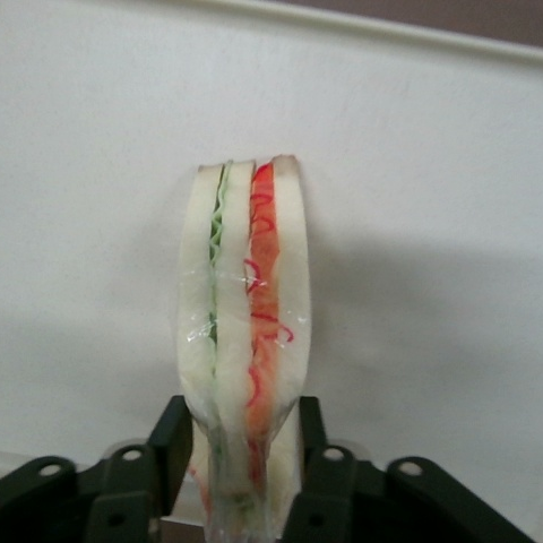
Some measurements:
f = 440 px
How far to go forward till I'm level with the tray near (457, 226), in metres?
Approximately 0.055 metres.

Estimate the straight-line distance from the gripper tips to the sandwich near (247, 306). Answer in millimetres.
I'd put it at 44 millimetres.

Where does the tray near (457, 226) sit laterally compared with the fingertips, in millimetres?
Should be 97 millimetres right.

